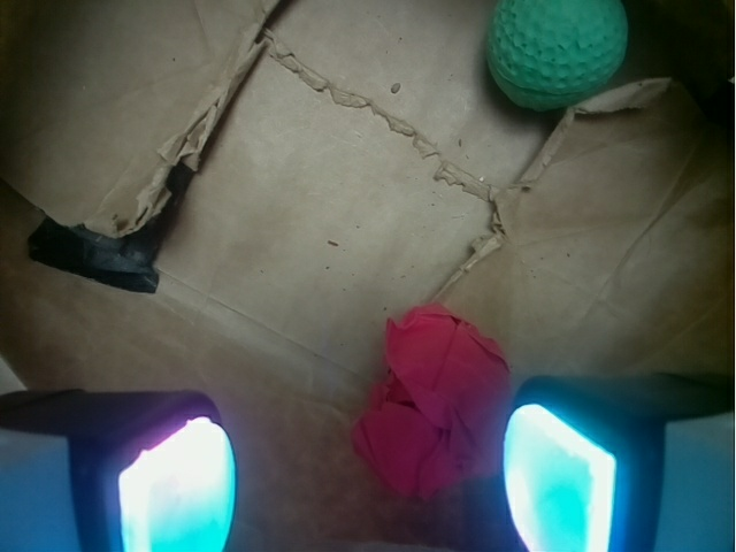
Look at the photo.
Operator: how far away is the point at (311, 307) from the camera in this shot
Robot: 0.149 m
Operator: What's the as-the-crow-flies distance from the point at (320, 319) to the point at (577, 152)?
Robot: 0.111 m
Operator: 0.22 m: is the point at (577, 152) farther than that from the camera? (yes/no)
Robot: No
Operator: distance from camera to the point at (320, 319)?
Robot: 0.150 m
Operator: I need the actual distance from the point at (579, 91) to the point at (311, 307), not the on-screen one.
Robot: 0.113 m
